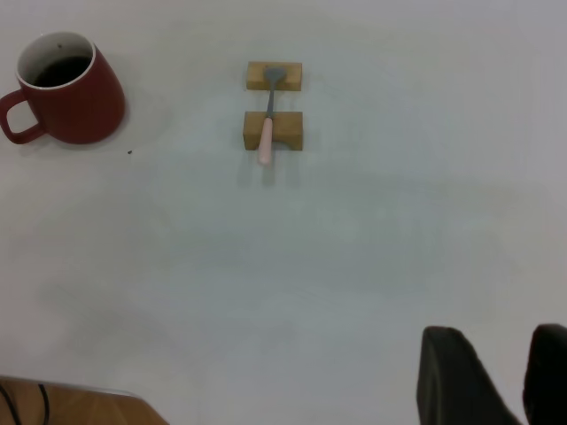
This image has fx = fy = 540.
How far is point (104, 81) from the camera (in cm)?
53.7
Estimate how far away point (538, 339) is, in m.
0.123
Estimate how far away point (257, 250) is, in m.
0.514
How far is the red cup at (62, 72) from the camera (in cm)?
53.5
